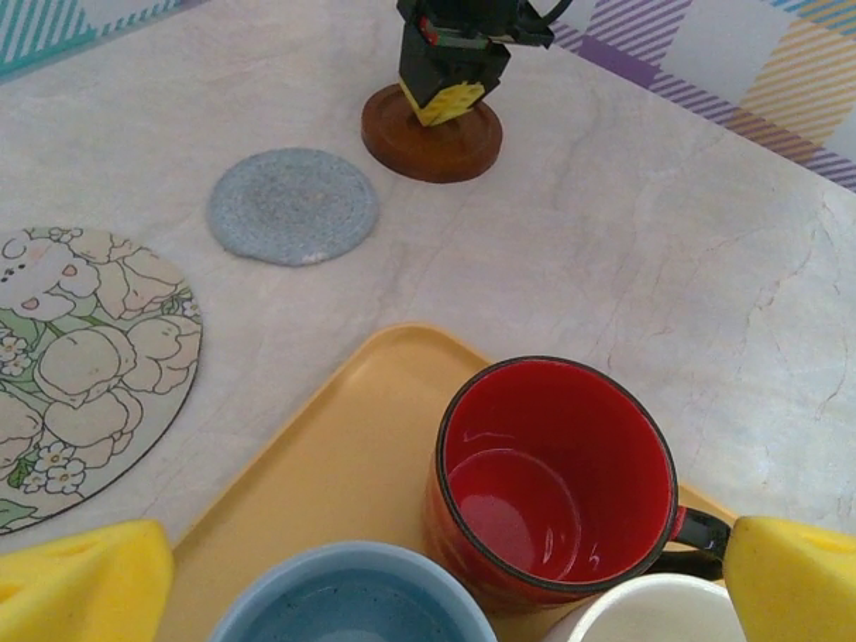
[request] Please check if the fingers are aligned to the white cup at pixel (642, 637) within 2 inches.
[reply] Nope
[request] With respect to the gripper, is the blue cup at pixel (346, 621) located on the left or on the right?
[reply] left
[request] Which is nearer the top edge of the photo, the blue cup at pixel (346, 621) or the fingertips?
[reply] The fingertips
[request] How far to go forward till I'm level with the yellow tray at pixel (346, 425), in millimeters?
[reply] 168
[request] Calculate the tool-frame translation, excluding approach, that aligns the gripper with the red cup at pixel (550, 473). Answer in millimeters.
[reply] right: 53 and down: 107
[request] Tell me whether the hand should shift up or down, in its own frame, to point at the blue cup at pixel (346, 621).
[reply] down
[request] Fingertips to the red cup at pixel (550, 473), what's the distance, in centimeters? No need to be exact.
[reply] 19
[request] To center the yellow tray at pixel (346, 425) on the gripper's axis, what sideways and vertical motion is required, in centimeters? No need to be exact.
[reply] left: 5 and down: 9
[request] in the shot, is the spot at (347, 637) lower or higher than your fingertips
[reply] Lower
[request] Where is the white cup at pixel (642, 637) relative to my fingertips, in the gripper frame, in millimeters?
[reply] right: 72, down: 113 and forward: 65
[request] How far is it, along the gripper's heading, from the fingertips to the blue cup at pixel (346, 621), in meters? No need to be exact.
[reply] 0.09
